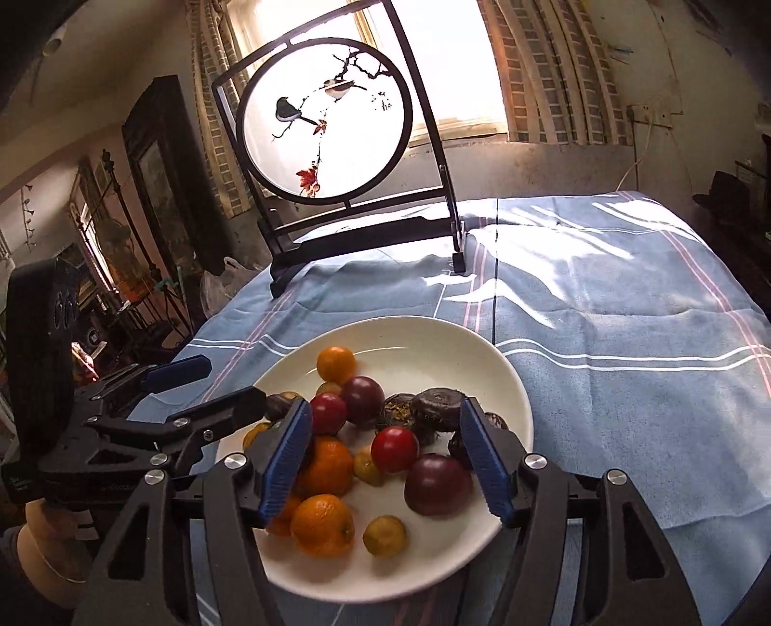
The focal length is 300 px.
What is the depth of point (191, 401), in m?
0.34
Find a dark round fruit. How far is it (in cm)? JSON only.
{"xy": [434, 407], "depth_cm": 18.2}
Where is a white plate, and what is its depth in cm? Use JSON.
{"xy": [410, 355], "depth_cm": 27.7}
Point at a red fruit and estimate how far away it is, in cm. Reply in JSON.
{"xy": [394, 450], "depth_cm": 17.0}
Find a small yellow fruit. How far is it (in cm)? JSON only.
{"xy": [384, 538], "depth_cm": 13.7}
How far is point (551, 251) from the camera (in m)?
0.38
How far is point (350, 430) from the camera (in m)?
0.23
